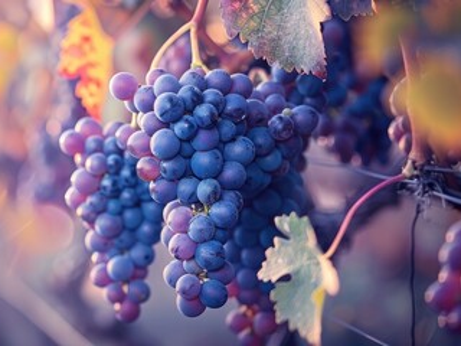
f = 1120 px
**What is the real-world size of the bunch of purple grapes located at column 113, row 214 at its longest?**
about 12.0 cm

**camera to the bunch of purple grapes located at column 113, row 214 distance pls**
about 65.4 cm

